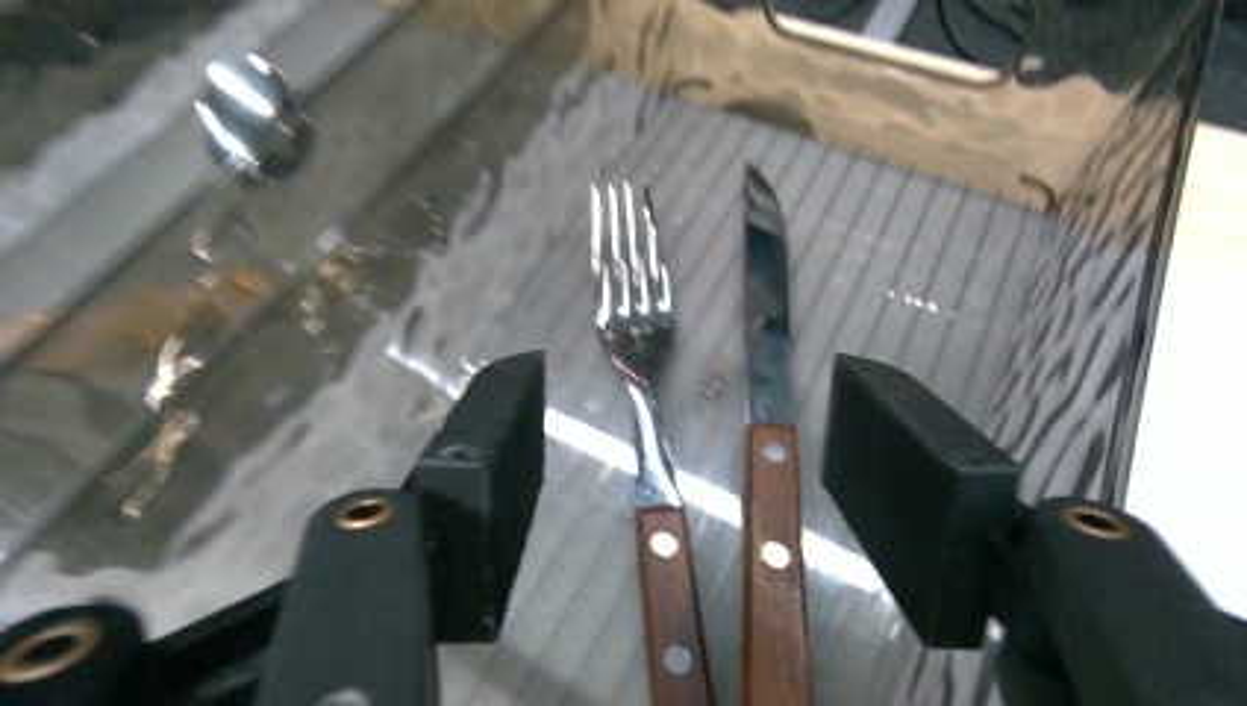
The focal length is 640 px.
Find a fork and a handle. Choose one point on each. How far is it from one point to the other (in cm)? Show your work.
Fork: at (633, 319), depth: about 20.6 cm
Handle: at (777, 636), depth: about 15.1 cm
Gap across the image: about 8.5 cm
Depth gap = 20.6 - 15.1 = 5.5 cm
Total distance = sqrt(gap across the image^2 + depth gap^2) = sqrt(8.5^2 + 5.5^2) = 10.1 cm
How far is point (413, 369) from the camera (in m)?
0.18
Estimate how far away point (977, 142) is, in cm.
22.3
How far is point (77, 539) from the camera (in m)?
0.15
